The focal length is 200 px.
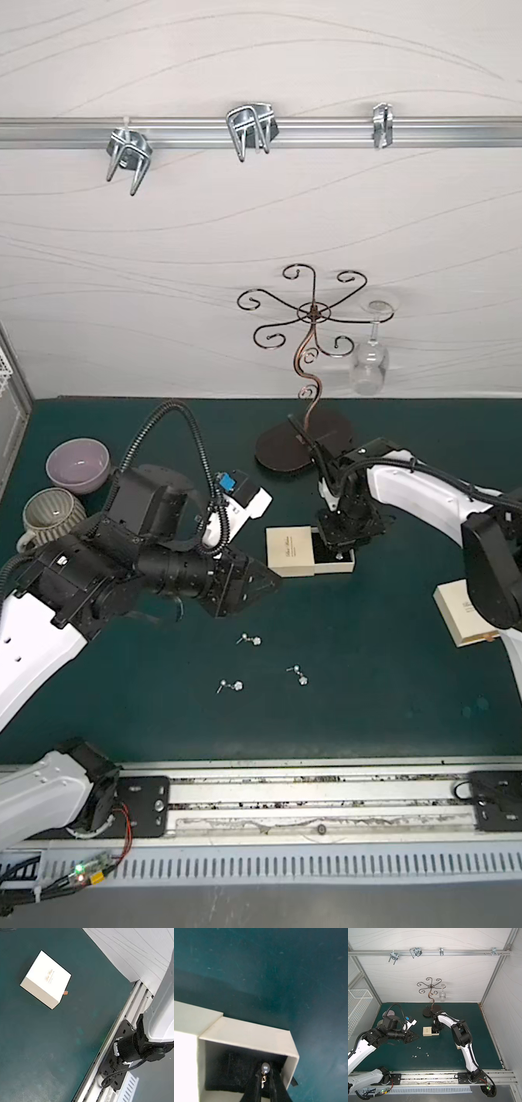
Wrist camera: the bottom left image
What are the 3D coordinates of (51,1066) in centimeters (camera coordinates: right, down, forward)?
(-7.5, 10.2, 40.3)

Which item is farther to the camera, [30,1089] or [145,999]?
[145,999]

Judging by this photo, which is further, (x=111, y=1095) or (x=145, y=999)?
(x=145, y=999)

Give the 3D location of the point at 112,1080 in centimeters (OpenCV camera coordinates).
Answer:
(5.5, 14.7, 47.9)

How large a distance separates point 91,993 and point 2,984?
25.4cm

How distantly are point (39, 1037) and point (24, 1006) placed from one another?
7.1cm

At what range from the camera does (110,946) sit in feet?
2.352

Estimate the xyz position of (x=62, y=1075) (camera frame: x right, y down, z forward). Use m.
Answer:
(-0.054, 0.120, 0.412)

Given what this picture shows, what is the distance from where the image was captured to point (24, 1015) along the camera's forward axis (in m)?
0.407

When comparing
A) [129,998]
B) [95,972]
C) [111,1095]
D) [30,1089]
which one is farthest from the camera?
[129,998]

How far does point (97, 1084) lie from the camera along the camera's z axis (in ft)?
1.517

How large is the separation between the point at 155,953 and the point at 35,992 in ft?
1.403

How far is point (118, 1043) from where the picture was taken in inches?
20.54

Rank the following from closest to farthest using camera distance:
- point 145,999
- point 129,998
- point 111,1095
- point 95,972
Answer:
point 111,1095 → point 95,972 → point 129,998 → point 145,999

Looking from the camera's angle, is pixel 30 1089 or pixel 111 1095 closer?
pixel 30 1089

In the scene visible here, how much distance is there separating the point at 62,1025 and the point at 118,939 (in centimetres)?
37.4

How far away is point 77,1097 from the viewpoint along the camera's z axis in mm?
421

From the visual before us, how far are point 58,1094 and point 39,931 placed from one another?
1.282 feet

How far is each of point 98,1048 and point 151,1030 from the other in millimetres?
154

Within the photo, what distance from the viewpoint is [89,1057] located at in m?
0.480

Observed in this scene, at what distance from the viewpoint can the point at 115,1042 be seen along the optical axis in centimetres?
53.7

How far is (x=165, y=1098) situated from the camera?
59.2 cm

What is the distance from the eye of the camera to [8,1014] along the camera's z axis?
1.258 ft
